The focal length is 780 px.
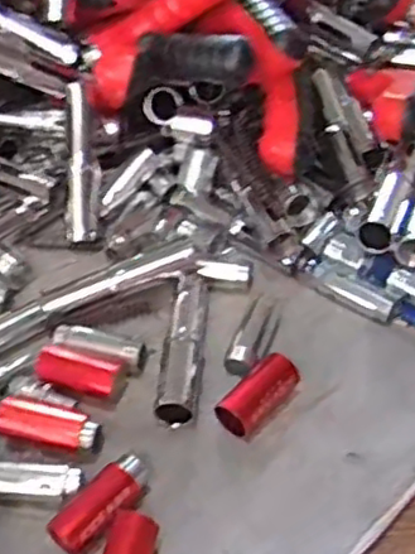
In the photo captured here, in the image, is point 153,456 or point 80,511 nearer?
point 80,511

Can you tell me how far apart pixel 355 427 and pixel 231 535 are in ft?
0.40

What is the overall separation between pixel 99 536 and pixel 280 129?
353 millimetres

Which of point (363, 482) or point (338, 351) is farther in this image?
point (338, 351)

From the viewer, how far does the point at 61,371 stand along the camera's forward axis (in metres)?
0.56

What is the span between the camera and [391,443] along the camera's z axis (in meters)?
0.54

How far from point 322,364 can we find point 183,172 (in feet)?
0.69

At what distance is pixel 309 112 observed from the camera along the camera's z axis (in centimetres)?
68.0

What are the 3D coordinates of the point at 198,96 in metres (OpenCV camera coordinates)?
(-0.009, -0.151, 0.699)

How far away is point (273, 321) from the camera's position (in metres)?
0.60

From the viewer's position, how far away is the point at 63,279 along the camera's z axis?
65.5 cm

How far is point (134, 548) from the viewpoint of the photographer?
460 mm

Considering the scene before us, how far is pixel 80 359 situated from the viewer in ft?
1.87

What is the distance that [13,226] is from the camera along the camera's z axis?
2.262 ft

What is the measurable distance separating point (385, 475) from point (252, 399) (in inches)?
4.00

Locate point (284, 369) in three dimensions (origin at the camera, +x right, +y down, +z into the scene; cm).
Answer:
(5.4, 6.5, 55.4)

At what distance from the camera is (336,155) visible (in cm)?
67.0

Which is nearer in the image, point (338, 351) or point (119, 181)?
point (338, 351)

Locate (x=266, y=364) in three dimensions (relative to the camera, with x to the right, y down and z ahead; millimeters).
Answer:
(42, 62, 552)

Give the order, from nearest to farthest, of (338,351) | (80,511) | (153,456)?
1. (80,511)
2. (153,456)
3. (338,351)

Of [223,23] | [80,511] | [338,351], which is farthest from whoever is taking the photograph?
[223,23]

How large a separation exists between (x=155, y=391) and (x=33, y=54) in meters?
0.30

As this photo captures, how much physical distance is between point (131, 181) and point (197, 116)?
0.254 feet
